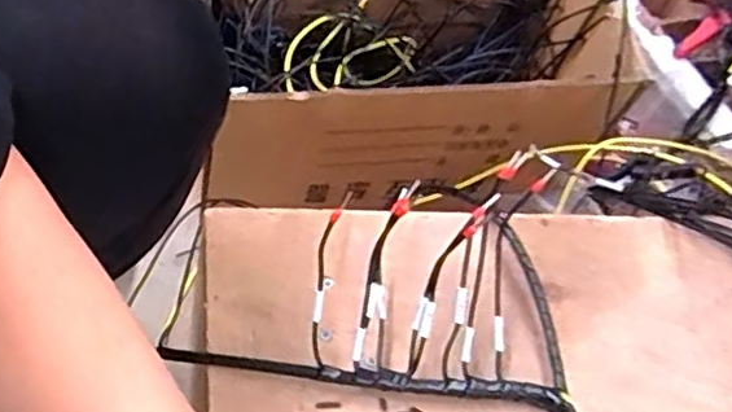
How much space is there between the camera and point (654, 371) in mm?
546

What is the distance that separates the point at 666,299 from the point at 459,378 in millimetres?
166

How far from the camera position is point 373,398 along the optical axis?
1.592 ft

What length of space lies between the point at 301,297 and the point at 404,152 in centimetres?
29.2

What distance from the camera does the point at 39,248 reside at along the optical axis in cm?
28.5

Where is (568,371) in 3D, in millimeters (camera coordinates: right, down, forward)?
(120, 105, 528)

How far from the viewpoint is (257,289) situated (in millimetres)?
510

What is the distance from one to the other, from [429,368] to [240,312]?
4.89 inches

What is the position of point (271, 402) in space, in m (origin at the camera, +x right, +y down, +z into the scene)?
(-0.059, 0.119, 0.465)

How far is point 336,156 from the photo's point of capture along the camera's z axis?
745 mm

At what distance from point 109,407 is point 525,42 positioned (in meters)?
0.705

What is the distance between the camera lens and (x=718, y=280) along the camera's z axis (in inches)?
23.39

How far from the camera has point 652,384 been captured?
1.769 feet

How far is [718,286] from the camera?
59.2cm

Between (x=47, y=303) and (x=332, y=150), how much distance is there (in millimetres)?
476

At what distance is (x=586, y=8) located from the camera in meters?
0.826

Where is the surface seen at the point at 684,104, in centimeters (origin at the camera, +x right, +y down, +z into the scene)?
(33.5, -11.1, 96.8)
